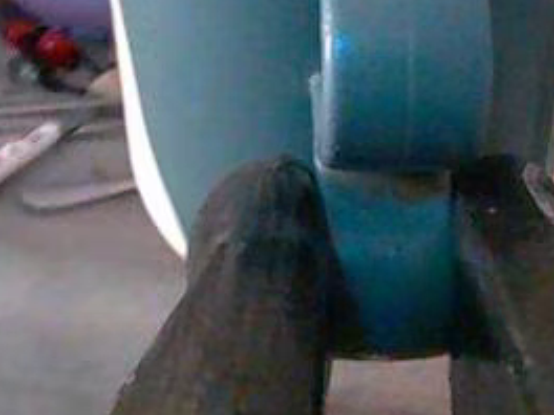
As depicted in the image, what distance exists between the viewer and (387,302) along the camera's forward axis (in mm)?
83

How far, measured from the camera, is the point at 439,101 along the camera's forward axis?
3.05 inches

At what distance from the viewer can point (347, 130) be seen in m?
0.078

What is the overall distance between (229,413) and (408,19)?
0.039m

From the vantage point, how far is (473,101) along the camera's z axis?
7.8 centimetres

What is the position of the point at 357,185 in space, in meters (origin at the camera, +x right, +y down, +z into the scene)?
(0.008, -0.002, 0.084)

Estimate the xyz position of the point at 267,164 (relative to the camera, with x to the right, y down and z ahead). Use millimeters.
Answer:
(-1, -5, 89)

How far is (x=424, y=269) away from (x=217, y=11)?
0.046 meters

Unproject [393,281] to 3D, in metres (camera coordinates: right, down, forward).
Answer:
(0.011, 0.007, 0.083)

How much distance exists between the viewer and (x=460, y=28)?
0.077 m

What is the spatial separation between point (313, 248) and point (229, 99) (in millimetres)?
43

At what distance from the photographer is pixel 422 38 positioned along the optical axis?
3.01 inches

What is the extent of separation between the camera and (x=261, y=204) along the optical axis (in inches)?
3.19

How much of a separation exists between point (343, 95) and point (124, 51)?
0.067 m

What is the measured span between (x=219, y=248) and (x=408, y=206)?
1.9 centimetres

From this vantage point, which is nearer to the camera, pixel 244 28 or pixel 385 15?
pixel 385 15

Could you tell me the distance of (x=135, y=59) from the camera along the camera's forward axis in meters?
0.131

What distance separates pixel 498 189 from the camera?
0.083 metres

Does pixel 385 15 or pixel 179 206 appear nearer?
pixel 385 15

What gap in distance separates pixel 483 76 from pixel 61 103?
366 millimetres

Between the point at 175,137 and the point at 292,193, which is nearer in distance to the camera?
the point at 292,193
